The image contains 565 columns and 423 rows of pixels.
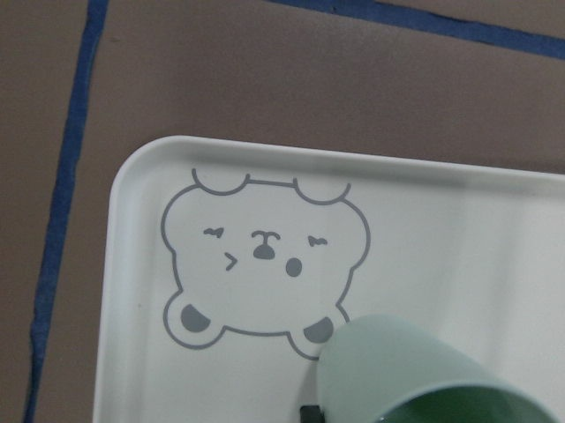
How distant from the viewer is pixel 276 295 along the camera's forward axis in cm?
20.3

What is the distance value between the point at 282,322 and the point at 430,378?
0.235 ft

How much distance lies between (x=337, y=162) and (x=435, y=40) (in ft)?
0.252

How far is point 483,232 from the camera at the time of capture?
0.202 metres

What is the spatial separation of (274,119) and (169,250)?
8.2 cm

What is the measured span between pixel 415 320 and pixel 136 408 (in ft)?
0.477

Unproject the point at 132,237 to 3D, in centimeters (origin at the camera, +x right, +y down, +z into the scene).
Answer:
(-7.3, 1.3, 19.7)

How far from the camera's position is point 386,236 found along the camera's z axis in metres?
0.202

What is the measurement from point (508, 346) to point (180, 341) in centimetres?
16.5

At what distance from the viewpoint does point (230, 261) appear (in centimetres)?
20.1

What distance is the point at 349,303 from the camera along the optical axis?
0.204 metres

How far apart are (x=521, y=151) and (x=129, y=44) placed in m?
0.199

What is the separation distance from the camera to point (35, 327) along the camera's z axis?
203 mm

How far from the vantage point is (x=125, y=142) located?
19.9 cm

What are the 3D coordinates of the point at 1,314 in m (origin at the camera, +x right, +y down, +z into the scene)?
(-0.141, 0.052, 0.203)

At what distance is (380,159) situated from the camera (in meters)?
0.196

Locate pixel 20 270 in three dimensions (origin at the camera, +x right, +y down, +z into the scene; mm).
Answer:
(-130, 30, 202)

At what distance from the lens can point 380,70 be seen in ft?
0.654
